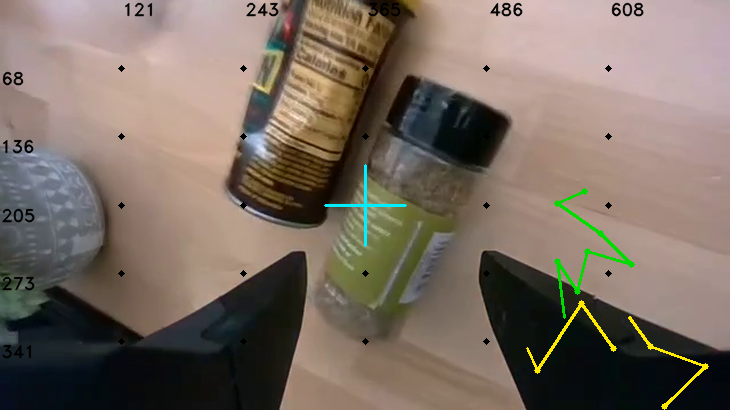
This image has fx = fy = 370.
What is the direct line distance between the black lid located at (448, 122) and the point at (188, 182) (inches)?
6.6
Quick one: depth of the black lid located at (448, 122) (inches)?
5.0
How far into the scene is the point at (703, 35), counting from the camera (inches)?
5.2
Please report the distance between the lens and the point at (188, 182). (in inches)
8.9
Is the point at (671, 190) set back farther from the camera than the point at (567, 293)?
yes
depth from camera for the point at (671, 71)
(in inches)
5.4
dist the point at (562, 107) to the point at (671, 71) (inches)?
1.5
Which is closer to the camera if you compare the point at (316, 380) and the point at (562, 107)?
point at (562, 107)
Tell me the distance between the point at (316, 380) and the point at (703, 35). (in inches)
9.5
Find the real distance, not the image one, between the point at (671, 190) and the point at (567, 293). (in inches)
4.2
